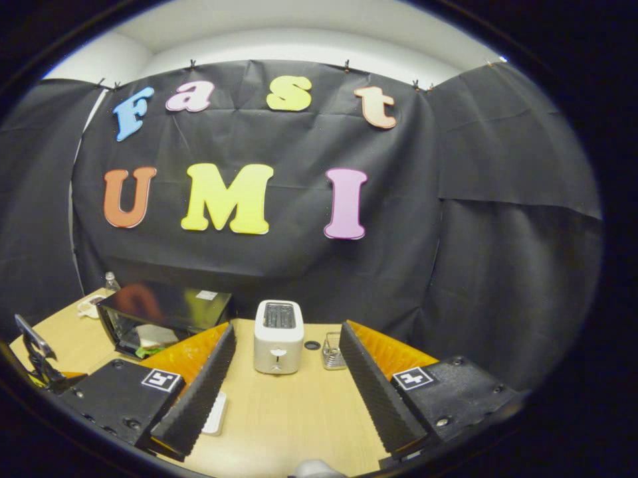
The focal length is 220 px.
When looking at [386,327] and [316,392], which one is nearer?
[316,392]

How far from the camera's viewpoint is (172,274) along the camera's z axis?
2.375 ft

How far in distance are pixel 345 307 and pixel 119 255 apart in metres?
1.070

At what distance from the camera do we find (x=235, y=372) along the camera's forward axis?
1.399 feet

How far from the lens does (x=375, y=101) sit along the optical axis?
76.9 centimetres

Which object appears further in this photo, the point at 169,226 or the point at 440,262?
the point at 440,262

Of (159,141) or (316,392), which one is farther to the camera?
(159,141)

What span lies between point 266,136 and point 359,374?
87.1cm

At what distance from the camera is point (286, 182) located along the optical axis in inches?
30.47

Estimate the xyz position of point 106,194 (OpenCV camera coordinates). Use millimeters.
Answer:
(-974, -256, 608)

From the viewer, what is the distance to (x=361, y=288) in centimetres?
86.4

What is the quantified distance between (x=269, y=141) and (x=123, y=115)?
0.837 m

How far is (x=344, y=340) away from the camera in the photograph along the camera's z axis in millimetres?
136

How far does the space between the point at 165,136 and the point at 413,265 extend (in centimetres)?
125.3

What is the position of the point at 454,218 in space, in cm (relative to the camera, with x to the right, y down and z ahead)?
(57.5, -9.9, 75.9)

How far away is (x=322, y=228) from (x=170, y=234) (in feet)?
2.008

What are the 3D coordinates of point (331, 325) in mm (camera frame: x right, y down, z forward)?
(63, 383, 782)

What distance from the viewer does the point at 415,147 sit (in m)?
0.817

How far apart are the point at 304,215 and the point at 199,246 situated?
43.3 cm

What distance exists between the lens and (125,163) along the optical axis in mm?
611

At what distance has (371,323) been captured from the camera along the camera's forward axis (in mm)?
897
